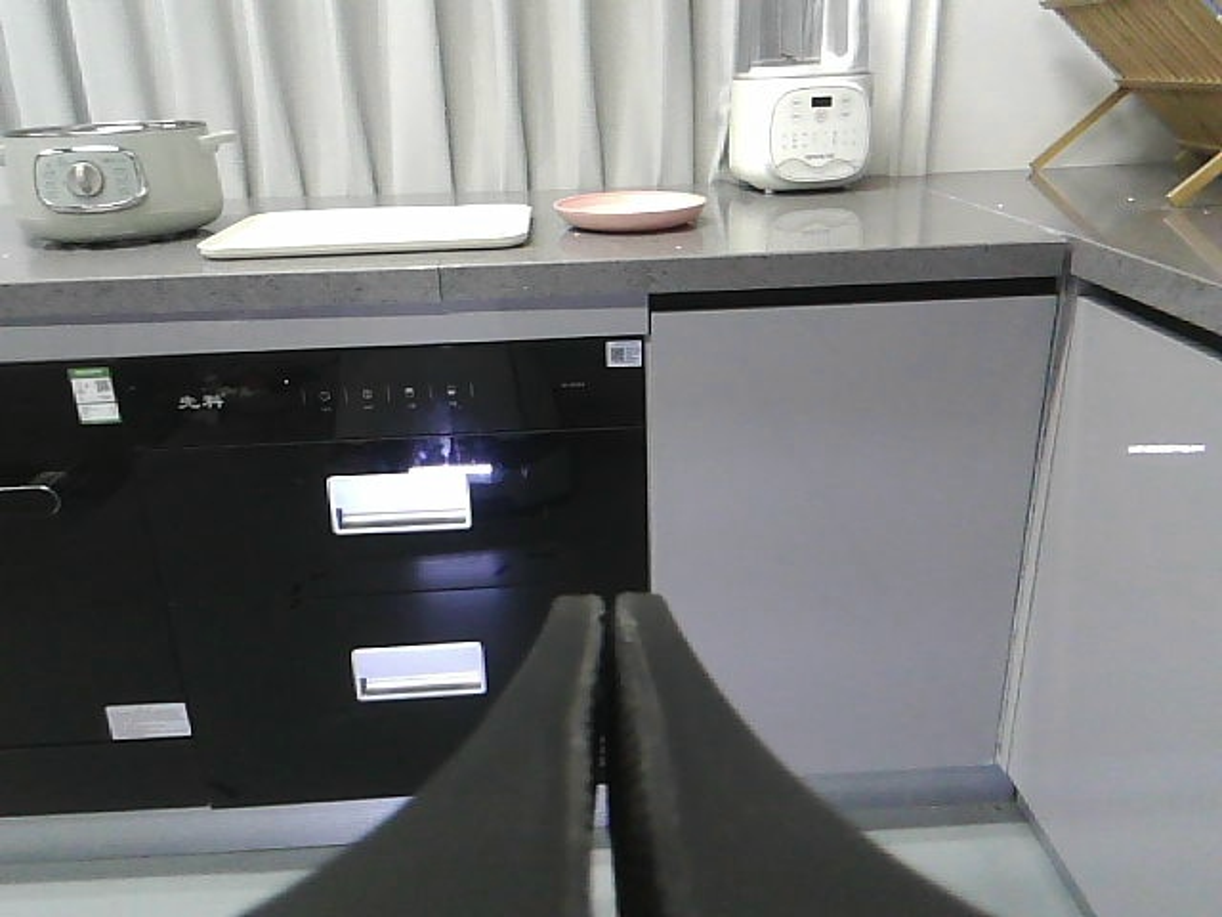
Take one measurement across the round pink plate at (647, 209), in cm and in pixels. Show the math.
Real size ~ 17.5 cm
Opposite edges: (560, 214), (701, 207)
Size in pixels = sqrt((701 - 560)**2 + (214 - 207)**2) = 141 px
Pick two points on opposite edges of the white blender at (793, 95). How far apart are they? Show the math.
Real size ~ 20.4 cm
Opposite edges: (732, 95), (869, 95)
Size in pixels = 869 - 732 = 137 px
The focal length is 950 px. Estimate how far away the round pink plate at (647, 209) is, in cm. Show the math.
Distance = focal length * real size / size in pixels = 950 * 17.5 / 141 = 117.9 cm
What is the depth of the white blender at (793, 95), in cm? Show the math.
Distance = focal length * real size / size in pixels = 950 * 20.4 / 137 = 141.5 cm
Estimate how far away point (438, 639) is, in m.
1.20
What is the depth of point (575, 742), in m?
0.08
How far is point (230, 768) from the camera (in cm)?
126.4
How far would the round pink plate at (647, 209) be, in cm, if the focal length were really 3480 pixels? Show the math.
Distance = focal length * real size / size in pixels = 3480 * 17.5 / 141 = 431.9 cm
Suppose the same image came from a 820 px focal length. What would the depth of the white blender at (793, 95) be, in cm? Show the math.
Distance = focal length * real size / size in pixels = 820 * 20.4 / 137 = 122.1 cm
